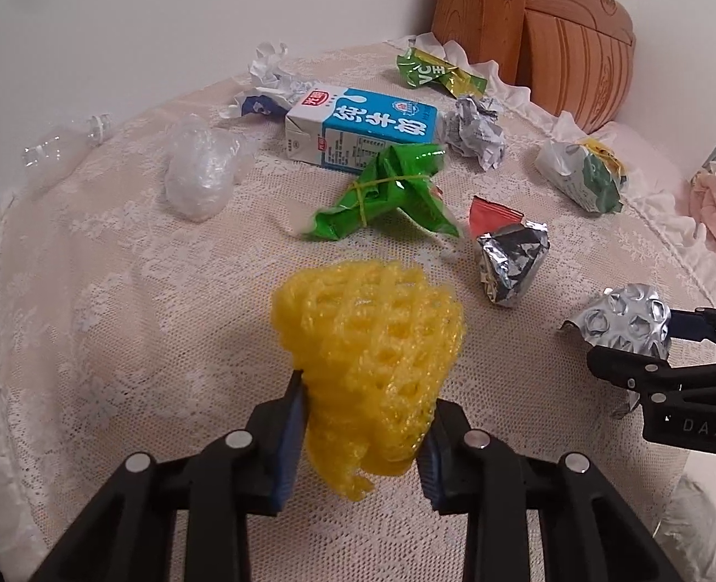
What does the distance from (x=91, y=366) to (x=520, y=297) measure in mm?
267

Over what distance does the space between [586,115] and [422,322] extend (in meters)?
1.105

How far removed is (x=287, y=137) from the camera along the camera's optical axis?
0.232m

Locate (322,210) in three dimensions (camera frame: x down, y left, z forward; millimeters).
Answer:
(-48, 21, 196)

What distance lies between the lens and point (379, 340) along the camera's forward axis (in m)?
0.084

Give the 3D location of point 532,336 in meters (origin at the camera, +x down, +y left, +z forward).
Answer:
(0.027, -0.107, 0.186)

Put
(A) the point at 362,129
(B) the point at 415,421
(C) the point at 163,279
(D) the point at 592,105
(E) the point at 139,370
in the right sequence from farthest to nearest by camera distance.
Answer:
(D) the point at 592,105
(A) the point at 362,129
(C) the point at 163,279
(E) the point at 139,370
(B) the point at 415,421

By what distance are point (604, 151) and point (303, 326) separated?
0.358 metres

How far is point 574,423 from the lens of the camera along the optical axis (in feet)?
0.520

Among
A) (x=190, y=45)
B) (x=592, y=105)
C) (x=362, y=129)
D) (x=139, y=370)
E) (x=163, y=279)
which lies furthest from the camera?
(x=592, y=105)

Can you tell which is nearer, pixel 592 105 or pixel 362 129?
pixel 362 129

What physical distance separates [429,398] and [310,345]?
35 mm

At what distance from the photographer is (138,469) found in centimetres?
5.7

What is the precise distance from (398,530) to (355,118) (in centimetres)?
25.2

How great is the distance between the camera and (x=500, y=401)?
16.5 cm

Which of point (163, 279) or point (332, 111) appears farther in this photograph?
point (332, 111)

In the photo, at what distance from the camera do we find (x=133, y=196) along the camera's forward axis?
22.2 cm

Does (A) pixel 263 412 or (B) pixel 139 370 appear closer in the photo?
(A) pixel 263 412

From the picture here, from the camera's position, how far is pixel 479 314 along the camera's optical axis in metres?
0.193

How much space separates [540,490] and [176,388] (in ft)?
0.555

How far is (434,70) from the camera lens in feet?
1.066

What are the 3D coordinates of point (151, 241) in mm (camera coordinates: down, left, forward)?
(-35, 143, 202)

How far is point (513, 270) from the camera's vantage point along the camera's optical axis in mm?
185
